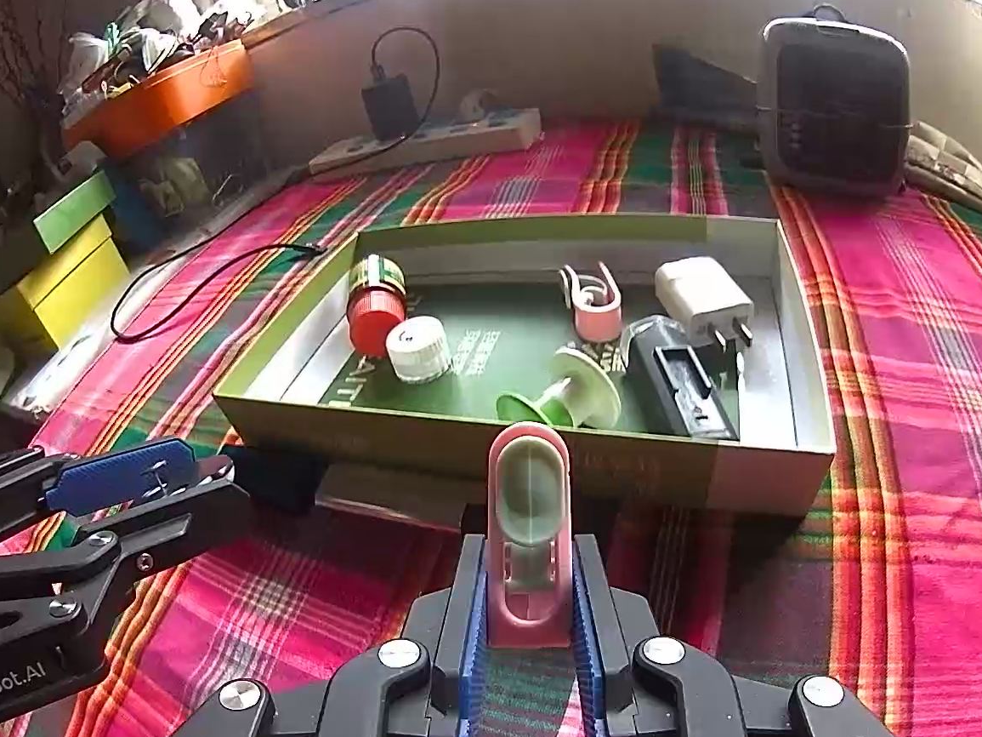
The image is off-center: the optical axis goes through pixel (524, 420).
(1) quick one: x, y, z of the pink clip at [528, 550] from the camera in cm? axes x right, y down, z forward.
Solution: (0.1, 2.6, 10.5)
